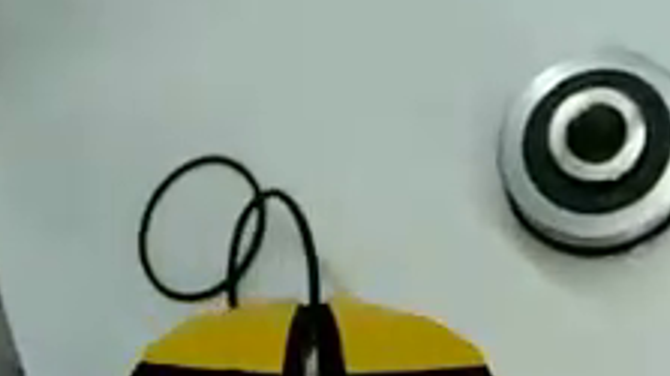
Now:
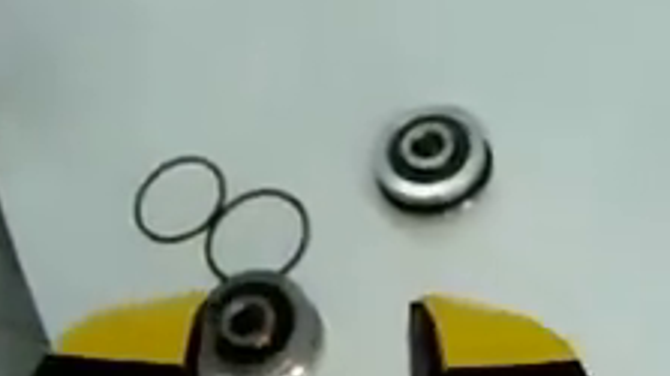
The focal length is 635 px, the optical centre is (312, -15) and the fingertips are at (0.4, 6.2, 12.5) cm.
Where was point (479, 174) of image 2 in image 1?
out of view
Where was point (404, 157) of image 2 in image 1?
[554, 156]
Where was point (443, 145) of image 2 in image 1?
[625, 130]
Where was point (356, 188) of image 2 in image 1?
[474, 205]
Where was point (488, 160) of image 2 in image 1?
out of view
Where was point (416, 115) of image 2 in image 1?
[567, 75]
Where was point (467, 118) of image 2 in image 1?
[658, 76]
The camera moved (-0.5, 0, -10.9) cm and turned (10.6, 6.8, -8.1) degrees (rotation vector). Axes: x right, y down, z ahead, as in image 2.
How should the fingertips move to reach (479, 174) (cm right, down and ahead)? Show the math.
Same point in image 1: out of view, so can't triangulate
Depth ≈ 21.2 cm
Right of the camera ≈ 5.9 cm
Down from the camera ≈ 6.7 cm
Offset = (right, down, depth) - fingertips = (5.9, 6.7, 21.2) - (0.4, 6.2, 12.5) = (5.5, 0.5, 8.7) cm
Between the fingers? no
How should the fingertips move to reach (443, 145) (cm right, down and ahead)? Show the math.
Same point in image 1: (625, 130)
Lens distortion: large, but it mostly cancels out here
Corrected for the turn = (625, 130) rotated by (-10.6, -6.8, 8.1) degrees = (522, 289)
Disparity in y = 289 - 145 = 144 px
Pixels from centre = 289 - (-15) = 304 px
Depth = (focal length * move down - pixels from centre * move ahead) / disparity = (635 * 0 - 304 * (-10.9)) / 144 = (0 - (-3313.6)) / 144 = 3313.6 / 144 = 23.0 cm
Right of the camera ≈ 4.9 cm
Down from the camera ≈ 6.0 cm
Offset = (right, down, depth) - fingertips = (4.9, 6.0, 23.0) - (0.4, 6.2, 12.5) = (4.5, -0.2, 10.5) cm
Between the fingers? no
